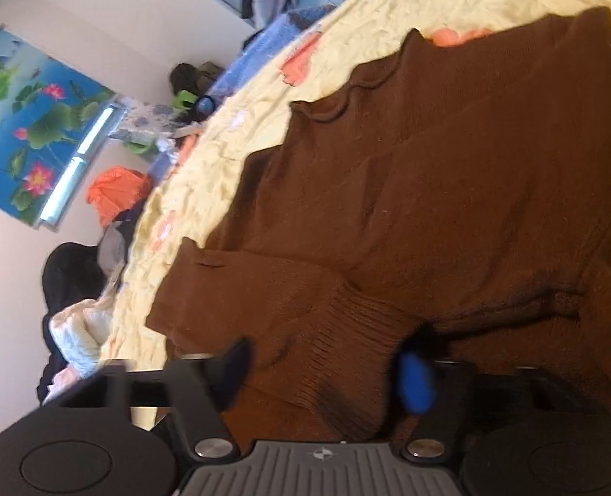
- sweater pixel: (472, 186)
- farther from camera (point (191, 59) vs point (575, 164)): Point (191, 59)
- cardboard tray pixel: Can't see any cardboard tray
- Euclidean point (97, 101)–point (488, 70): 2.93 m
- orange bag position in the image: (116, 190)
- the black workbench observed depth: Not in view
